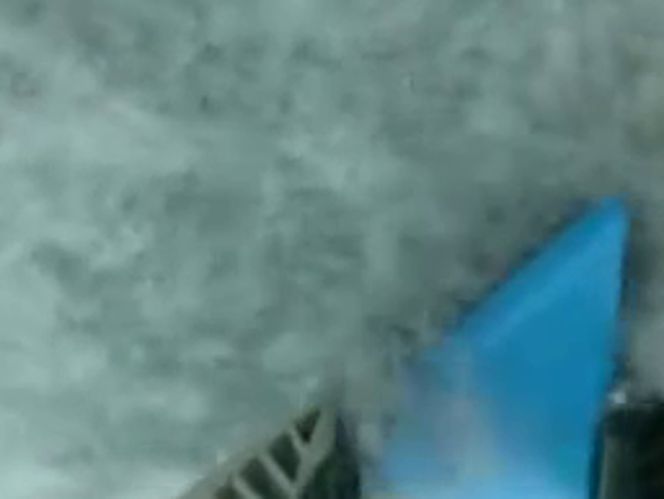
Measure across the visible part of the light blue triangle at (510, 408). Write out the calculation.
Real size ≈ 2.0 cm
Opposite edges: (396, 392), (601, 422)
Apparent size = √((601 − 396)² + (422 − 392)²) = 207 px
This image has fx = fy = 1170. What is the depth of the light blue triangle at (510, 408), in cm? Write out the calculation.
Distance = focal length × real size / apparent size = 1170 × 2.0 / 207 = 11.3 cm
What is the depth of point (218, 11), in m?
0.098
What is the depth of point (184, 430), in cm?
11.6
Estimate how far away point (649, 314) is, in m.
0.114
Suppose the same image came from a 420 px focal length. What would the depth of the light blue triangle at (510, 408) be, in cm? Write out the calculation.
Distance = focal length × real size / apparent size = 420 × 2.0 / 207 = 4.1 cm
